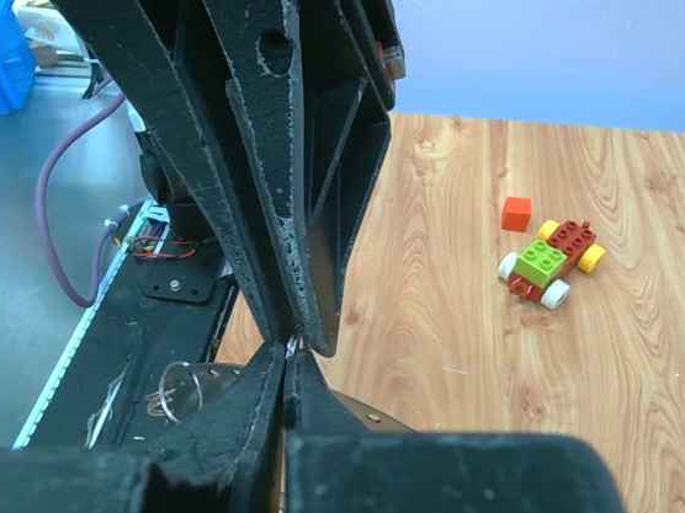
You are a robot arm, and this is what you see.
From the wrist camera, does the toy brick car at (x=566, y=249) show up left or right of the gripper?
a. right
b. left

a.

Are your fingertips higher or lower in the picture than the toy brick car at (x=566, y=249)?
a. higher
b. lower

b.

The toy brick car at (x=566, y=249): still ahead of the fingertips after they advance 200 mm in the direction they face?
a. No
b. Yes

b.

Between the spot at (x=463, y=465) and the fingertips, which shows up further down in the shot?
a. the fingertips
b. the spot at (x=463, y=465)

b.

